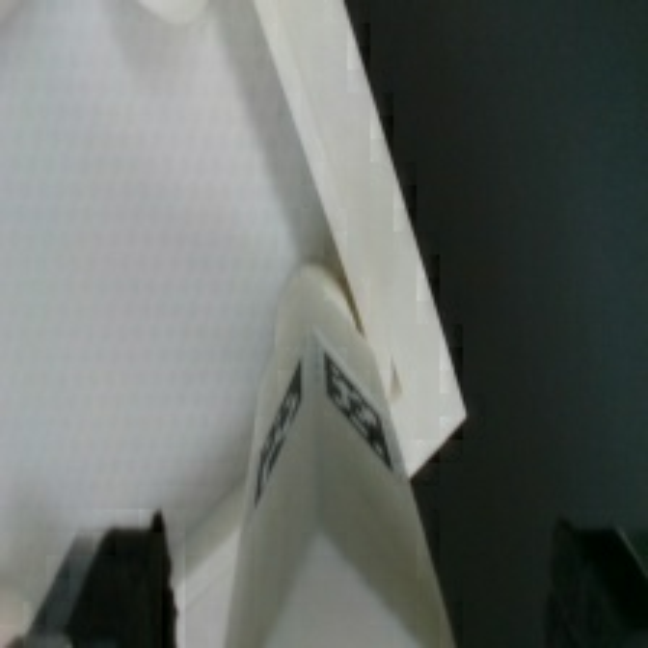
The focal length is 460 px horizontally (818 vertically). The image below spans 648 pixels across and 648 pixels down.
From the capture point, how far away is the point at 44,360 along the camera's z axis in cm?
19.7

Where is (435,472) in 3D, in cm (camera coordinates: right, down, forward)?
(5.2, 4.2, 22.4)

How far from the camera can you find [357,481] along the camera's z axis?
0.09m

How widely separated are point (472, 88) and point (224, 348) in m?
0.13

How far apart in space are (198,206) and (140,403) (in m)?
0.06

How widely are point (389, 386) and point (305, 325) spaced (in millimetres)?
54

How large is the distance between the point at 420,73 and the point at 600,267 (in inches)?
4.04

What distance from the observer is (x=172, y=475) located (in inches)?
8.28

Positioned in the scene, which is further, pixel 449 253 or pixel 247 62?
pixel 449 253

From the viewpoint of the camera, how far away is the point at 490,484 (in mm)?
228

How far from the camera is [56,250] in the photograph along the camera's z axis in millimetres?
192

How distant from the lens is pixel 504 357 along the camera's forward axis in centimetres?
21.9

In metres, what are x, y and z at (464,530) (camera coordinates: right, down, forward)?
(0.068, 0.060, 0.230)

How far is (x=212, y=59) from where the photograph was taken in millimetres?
187

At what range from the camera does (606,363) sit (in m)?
0.23

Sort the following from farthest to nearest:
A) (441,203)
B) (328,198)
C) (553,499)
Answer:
(553,499)
(441,203)
(328,198)

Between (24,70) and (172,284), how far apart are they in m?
0.07

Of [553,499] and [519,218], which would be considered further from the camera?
[553,499]

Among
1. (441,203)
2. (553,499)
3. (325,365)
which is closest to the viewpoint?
(325,365)

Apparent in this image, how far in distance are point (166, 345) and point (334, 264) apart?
0.08 m

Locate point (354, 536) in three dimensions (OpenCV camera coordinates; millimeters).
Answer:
(4, 20, 75)

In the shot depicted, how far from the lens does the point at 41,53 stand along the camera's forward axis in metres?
0.18

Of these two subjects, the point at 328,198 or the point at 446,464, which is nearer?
the point at 328,198
